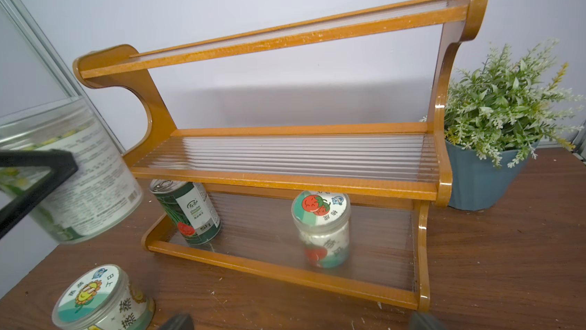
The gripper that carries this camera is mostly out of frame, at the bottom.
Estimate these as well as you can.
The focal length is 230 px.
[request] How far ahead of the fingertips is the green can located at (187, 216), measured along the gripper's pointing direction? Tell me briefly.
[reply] Something like 276 mm.
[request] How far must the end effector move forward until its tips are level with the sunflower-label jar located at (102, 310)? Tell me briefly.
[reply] 139 mm or so.
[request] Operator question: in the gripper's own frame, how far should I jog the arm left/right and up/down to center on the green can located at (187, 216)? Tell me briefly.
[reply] Go 180 mm to the left and 120 mm down.
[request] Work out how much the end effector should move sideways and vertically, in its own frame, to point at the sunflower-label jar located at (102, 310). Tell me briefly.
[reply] Move 242 mm to the left and 167 mm down.
